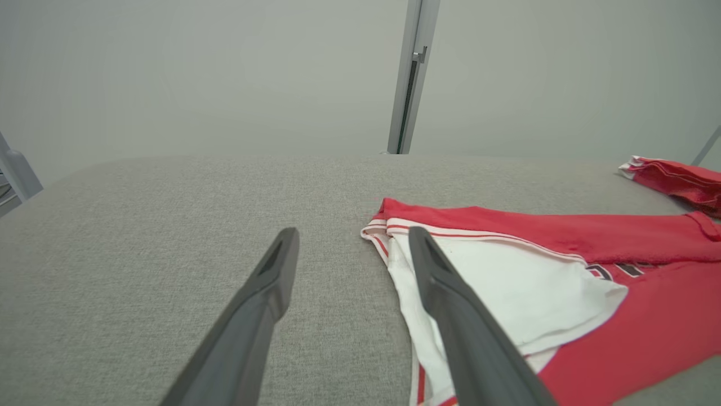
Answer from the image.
Query: Estimate the camera's range to point (81, 287). Roughly is fine. Tell me briefly.
Result: Point (81, 287) has a depth from the camera of 19 centimeters.
Query: What's the camera depth reading for point (560, 205)? Roughly is fine. Answer in a sentence.
Result: The estimated depth of point (560, 205) from the camera is 33 centimeters.
Query: What is the depth value of point (225, 325)? Roughly is fine. Tell me briefly.
Result: The scene depth at point (225, 325) is 7 centimeters.
Query: please estimate depth for point (347, 76)
Roughly is fine. Tell me briefly.
Result: The range from the camera to point (347, 76) is 65 centimeters.
